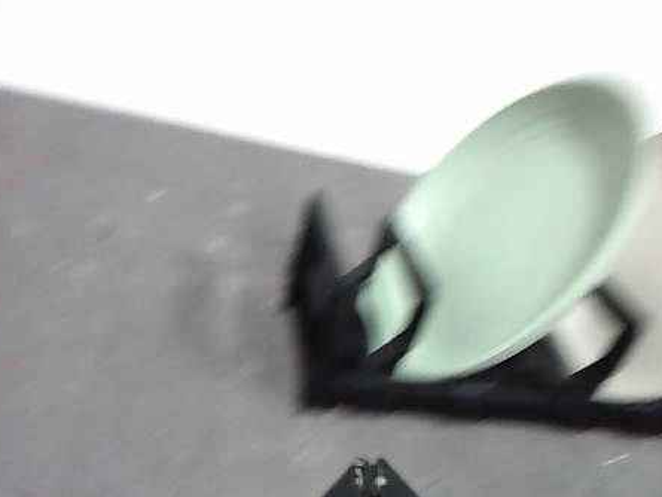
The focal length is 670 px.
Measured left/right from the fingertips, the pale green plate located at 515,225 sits 3.5 inches to the right.
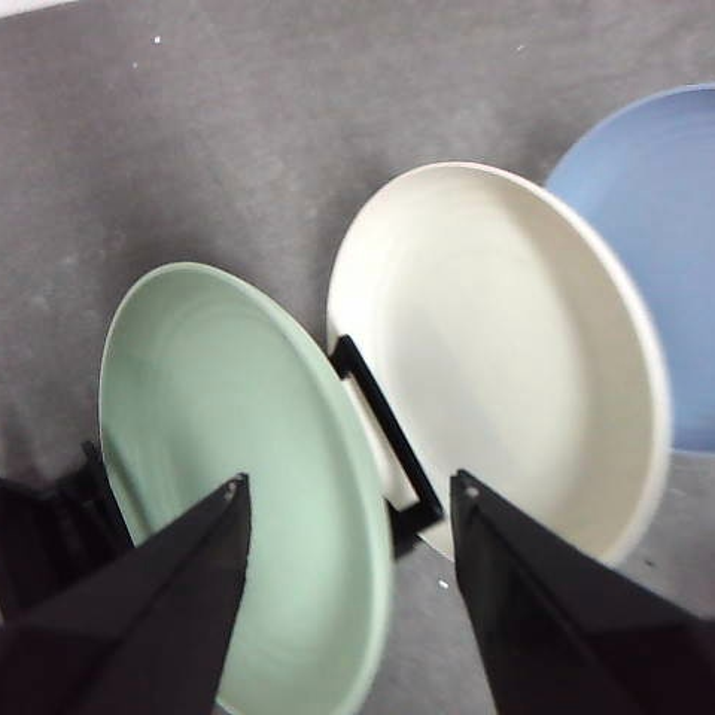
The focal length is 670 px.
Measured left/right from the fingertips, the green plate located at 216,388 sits 2.5 inches to the left.
